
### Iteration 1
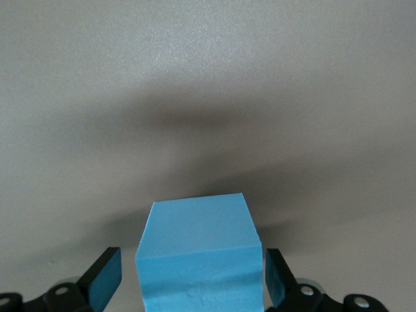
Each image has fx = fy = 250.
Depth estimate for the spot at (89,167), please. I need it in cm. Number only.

16.0

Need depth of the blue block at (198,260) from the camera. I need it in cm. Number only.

12.0

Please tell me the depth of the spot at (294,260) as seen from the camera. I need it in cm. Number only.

19.3


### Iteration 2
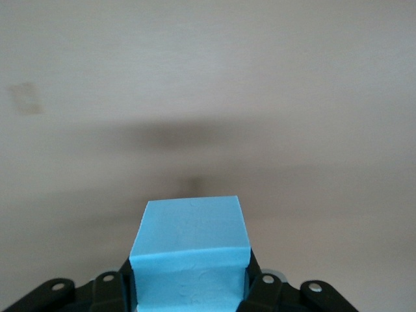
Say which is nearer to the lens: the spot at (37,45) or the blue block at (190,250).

blue block at (190,250)

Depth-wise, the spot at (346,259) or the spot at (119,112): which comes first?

spot at (119,112)

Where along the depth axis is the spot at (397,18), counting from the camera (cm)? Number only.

25.7

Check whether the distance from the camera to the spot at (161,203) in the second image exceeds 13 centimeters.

yes

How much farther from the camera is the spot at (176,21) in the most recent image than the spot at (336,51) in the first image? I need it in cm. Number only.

8.3

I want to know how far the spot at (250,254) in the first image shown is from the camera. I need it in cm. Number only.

12.1

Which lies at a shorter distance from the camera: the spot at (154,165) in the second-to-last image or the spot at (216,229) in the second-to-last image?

spot at (216,229) in the second-to-last image

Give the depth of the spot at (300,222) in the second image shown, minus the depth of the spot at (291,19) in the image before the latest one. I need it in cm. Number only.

16.0

